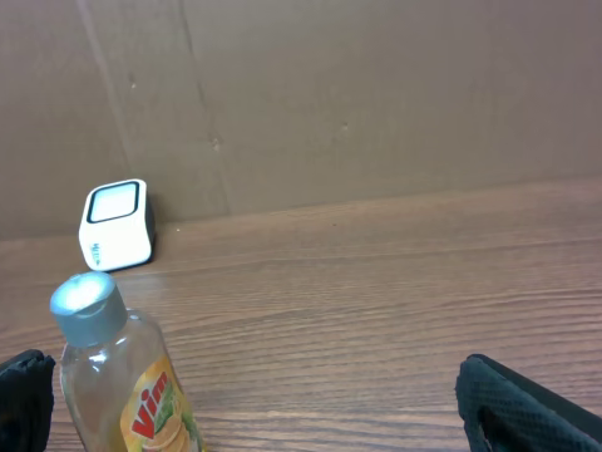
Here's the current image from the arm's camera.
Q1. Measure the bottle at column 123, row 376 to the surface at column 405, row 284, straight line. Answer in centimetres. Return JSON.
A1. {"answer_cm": 30.5}

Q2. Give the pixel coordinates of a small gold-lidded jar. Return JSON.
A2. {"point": null}

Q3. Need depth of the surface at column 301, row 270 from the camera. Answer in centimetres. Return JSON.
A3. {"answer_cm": 47.7}

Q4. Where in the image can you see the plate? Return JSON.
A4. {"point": null}

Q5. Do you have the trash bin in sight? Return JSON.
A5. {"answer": false}

